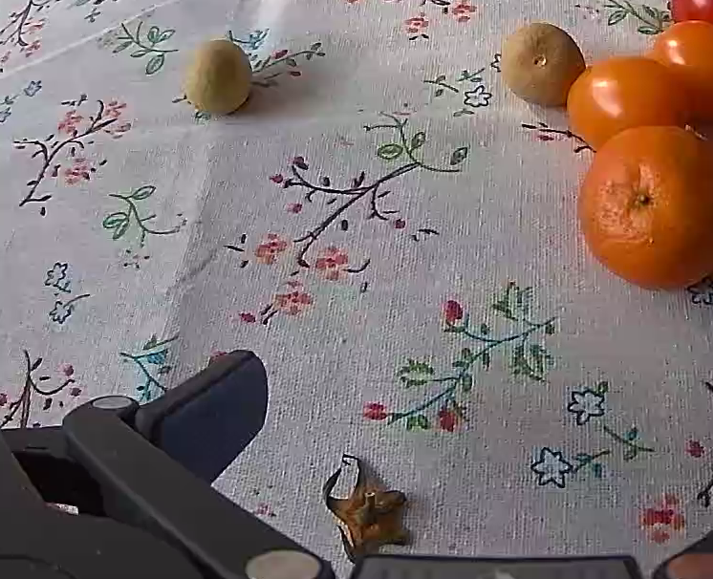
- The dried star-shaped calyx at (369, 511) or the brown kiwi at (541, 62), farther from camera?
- The brown kiwi is further.
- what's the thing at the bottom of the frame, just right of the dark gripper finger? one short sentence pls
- It's a small, dried, brown star-shaped piece of plant, like a calyx.
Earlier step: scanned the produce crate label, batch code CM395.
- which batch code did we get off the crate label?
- Batch code CM395
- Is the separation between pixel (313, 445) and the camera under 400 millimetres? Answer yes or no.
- yes
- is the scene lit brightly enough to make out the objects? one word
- Yes
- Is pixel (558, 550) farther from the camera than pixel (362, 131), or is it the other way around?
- Probably pixel (362, 131).
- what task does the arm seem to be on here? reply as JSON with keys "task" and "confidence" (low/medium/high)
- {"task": "picking up items from a cloth-covered table", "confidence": "low"}
